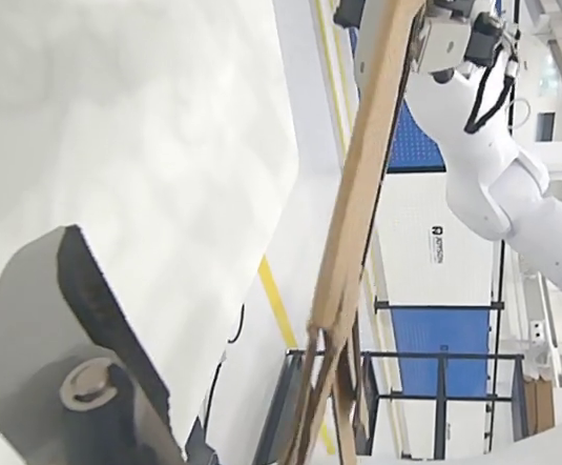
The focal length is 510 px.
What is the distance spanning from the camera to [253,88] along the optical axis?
605mm

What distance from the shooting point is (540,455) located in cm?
44.5

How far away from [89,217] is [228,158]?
0.712 feet

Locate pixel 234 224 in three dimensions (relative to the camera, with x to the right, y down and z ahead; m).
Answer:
(-0.048, -0.008, 0.558)

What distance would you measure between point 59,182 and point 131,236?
3.02 inches

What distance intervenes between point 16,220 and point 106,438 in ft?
0.81

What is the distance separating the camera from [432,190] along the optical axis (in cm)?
353.0

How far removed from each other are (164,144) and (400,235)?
3495 millimetres

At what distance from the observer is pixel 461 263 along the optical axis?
3.73 m

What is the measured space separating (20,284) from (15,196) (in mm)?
221

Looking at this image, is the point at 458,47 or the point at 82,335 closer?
the point at 82,335

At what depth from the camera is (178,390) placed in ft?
1.47

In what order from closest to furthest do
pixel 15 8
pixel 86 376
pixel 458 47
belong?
pixel 86 376 → pixel 458 47 → pixel 15 8

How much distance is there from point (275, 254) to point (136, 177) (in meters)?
1.93

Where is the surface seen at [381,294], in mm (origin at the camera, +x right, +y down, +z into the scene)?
(821, 505, 4076)

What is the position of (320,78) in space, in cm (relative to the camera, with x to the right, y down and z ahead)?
(24.1, -93.3, 308.0)

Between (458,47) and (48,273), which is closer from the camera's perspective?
(48,273)

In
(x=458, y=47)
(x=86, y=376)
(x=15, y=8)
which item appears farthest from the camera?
(x=15, y=8)

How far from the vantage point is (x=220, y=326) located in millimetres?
523

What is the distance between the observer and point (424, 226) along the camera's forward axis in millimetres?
3679

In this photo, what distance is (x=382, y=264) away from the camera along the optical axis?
395.8 cm

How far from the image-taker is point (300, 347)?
254.7cm
